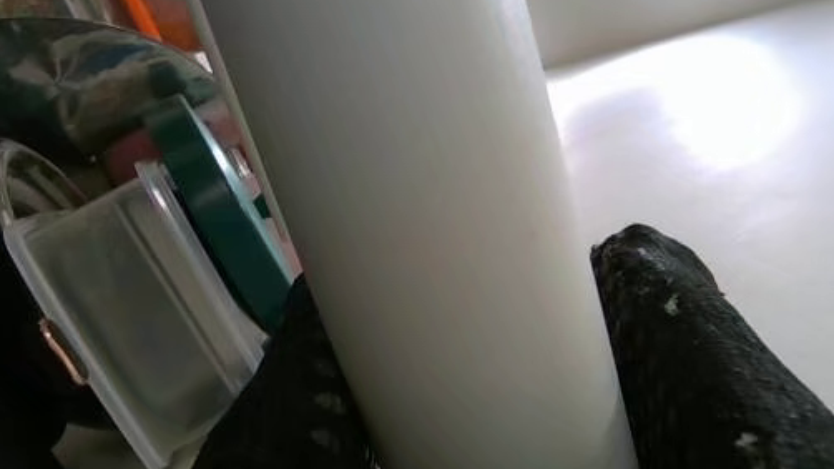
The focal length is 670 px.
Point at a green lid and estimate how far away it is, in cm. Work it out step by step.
Location: (228, 222)
Edges: (195, 229), (249, 199)
Apparent size = √((249 - 195)² + (229 - 199)²) = 62 px
Actual size ≈ 6.2 cm
Depth = focal length · actual size / apparent size = 670 · 6.2 / 62 = 67.0 cm
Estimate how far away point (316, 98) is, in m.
0.058
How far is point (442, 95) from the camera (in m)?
0.058
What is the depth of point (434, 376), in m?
0.062
